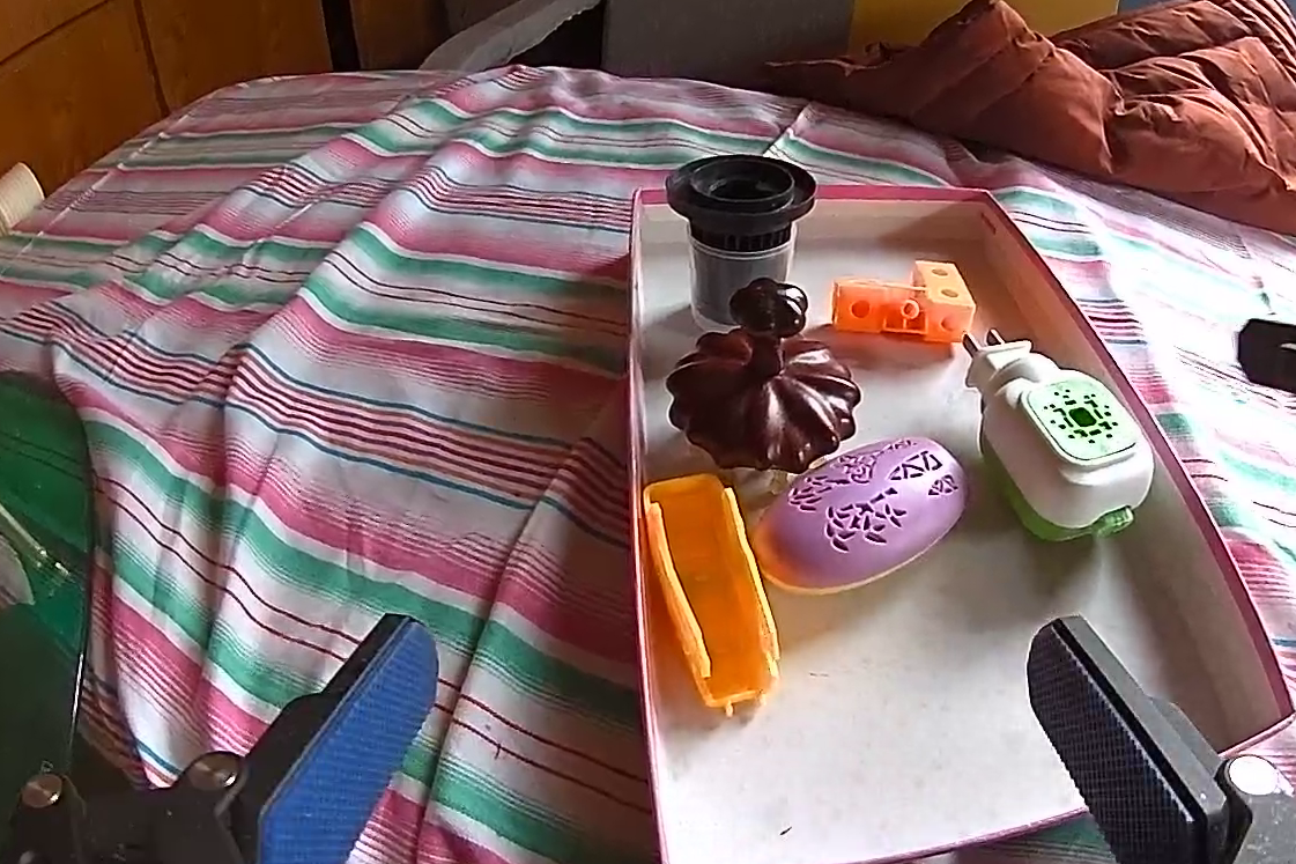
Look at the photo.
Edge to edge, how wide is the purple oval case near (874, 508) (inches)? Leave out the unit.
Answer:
1.6
